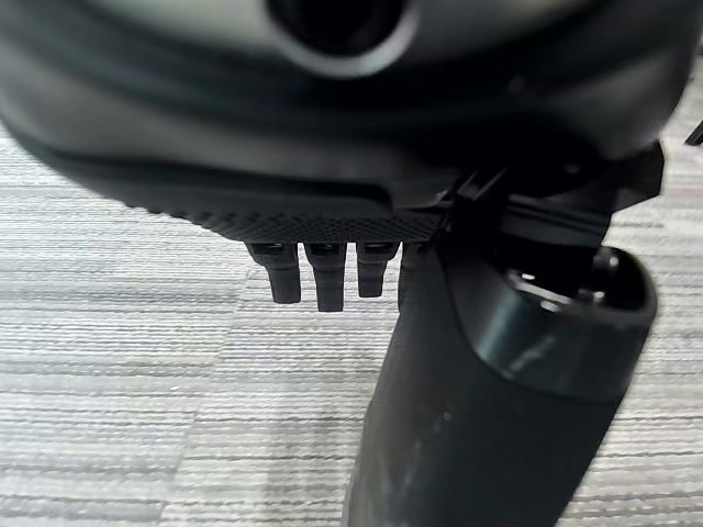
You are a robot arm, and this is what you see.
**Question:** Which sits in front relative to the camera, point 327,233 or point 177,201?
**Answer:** Point 177,201

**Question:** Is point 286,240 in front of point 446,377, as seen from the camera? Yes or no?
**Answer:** No

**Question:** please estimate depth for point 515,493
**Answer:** About 2in

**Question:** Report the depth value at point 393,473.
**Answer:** About 3in

